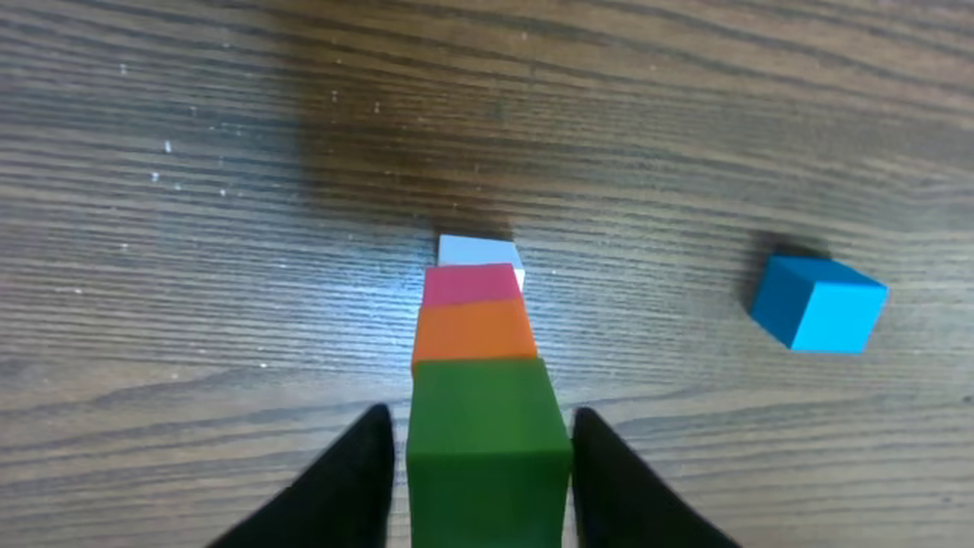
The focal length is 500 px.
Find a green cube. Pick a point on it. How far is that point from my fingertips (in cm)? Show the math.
Where the fingertips would meet: at (486, 432), depth ~ 9.9 cm
Green cube: at (489, 446), depth ~ 7.8 cm
Forward = object depth - fingertip depth = 7.8 - 9.9 = -2.1 cm
Right of the fingertips ~ 0.0 cm
Down from the fingertips ~ -0.4 cm
Total distance = sqrt(forward**2 + right**2 + down**2) = sqrt((-2.1)**2 + 0.0**2 + (-0.4)**2) = 2.1 cm
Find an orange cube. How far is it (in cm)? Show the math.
Pixel: (478, 329)
Opposite edges: (415, 340), (530, 326)
Apparent span = sqrt((530 - 415)**2 + (340 - 326)**2) = 116 px
True span ~ 2.5 cm
Depth = focal length * true span / apparent span = 500 * 2.5 / 116 = 10.8 cm
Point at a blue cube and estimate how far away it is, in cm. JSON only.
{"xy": [819, 302], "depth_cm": 16.1}
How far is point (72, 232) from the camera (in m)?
0.160
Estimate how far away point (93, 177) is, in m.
0.154
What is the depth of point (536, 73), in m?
0.153
